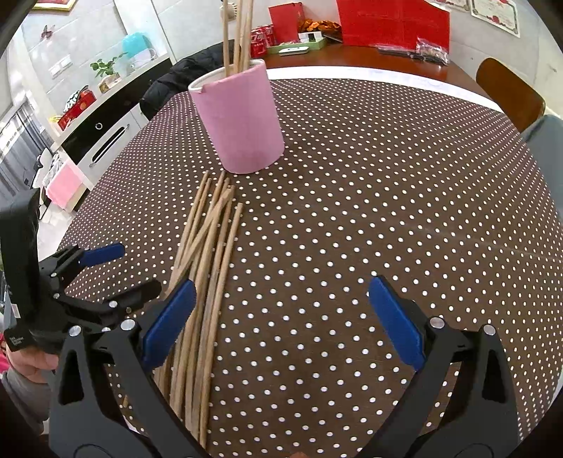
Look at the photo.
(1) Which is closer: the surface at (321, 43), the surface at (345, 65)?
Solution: The surface at (345, 65).
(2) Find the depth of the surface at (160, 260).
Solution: 7.6 inches.
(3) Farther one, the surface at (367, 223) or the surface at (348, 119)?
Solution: The surface at (348, 119).
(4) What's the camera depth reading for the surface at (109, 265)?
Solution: 8.1 inches.
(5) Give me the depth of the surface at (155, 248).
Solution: 8.1 inches.
